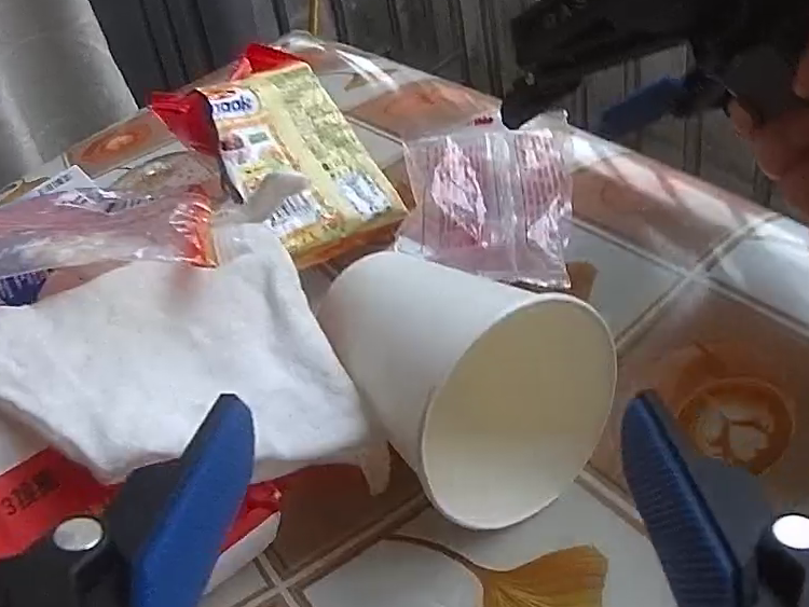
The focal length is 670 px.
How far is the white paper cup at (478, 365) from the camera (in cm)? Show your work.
Actual span ≈ 6.2 cm
Opposite edges: (384, 429), (577, 299)
Apparent span = √((577 − 384)² + (429 − 299)²) = 233 px
Depth = focal length × actual span ÷ apparent span = 670 × 6.2 ÷ 233 = 17.8 cm
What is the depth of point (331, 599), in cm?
17.7
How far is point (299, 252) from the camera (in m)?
0.28
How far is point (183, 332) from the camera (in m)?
0.18
